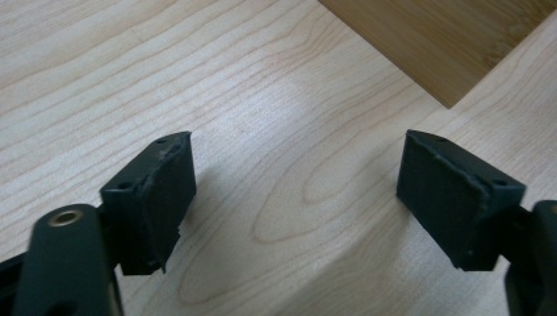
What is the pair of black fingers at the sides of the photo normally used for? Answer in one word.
Gripping
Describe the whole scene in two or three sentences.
A light wood-grain surface with curving lines fills most of the view. Black gripper fingers come in from the lower left and lower right, with nothing held between them. A corner of something in darker, browner wood pokes in at the top right.
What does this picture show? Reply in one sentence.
It shows two black gripper fingers held apart over a pale wood-grain surface, with part of a browner wooden object at the top right.
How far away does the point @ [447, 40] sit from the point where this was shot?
98 mm
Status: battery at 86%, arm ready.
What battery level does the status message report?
The battery level is 86%.
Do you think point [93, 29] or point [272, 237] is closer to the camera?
Point [272, 237]
